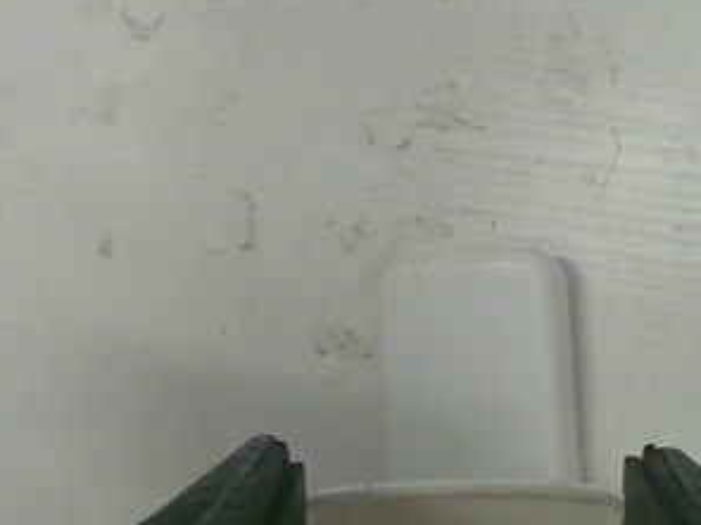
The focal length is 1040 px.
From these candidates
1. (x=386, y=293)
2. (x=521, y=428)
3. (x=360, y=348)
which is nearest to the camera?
(x=521, y=428)

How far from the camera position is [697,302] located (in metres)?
0.262

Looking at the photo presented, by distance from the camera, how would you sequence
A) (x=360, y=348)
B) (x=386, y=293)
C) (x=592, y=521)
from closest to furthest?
(x=592, y=521) → (x=386, y=293) → (x=360, y=348)

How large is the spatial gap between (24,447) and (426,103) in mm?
197

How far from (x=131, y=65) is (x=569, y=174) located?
0.549ft

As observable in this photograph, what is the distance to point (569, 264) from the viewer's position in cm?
28.2

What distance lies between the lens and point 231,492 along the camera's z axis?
119 millimetres

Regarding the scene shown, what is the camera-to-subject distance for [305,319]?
1.074 ft

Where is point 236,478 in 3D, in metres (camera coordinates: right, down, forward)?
(-0.013, 0.026, 0.125)

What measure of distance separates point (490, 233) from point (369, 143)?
5.0 cm

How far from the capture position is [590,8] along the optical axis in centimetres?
28.5

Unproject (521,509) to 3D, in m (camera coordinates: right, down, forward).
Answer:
(0.026, 0.037, 0.149)

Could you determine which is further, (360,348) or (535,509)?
(360,348)

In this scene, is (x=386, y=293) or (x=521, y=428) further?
(x=386, y=293)

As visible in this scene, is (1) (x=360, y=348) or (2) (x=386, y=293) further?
(1) (x=360, y=348)

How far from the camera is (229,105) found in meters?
0.350

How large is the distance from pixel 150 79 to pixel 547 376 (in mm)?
182

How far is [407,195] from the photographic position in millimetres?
311

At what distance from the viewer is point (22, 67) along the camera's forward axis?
402 mm

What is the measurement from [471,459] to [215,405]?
0.341ft

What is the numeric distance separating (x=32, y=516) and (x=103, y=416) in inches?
1.97

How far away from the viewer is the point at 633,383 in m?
0.270

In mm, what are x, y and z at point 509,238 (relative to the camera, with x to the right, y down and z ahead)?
(46, -7, 293)
